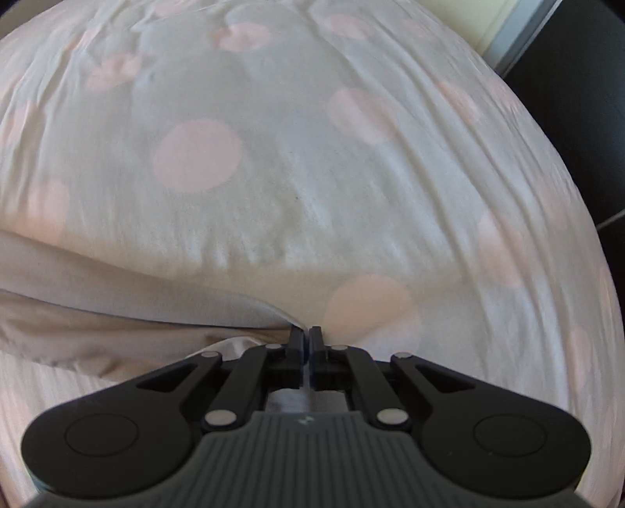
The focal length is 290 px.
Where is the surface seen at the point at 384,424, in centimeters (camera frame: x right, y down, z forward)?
(1.7, 3.4, 5.5)

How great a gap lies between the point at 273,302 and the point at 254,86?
19.5 cm

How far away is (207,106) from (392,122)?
16.8 cm

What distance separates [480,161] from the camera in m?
0.25

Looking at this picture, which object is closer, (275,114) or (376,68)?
(275,114)

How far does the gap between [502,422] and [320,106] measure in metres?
0.26

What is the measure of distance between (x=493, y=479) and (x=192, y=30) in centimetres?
42.9

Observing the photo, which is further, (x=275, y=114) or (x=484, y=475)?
(x=275, y=114)

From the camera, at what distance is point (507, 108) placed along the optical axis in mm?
307

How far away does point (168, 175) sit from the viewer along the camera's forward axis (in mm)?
194

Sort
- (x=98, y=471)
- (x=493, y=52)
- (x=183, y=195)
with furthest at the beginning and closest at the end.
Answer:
(x=493, y=52)
(x=183, y=195)
(x=98, y=471)

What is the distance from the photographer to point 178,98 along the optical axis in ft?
0.71

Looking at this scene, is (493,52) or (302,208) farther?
(493,52)

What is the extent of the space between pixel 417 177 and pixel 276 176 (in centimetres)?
11.8

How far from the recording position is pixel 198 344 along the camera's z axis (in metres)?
0.15

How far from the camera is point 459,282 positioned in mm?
206

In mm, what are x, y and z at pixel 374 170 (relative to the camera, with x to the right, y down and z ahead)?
(54, -75, 222)

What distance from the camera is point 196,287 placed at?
0.509ft

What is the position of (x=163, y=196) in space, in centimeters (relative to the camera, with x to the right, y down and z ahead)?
(-10.2, -4.9, 18.9)

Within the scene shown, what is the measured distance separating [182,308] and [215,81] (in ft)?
0.69

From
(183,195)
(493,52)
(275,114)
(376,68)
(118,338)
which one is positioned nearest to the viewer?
(118,338)

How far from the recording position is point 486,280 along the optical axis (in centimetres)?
21.1

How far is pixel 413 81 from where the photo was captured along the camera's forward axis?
0.27 metres
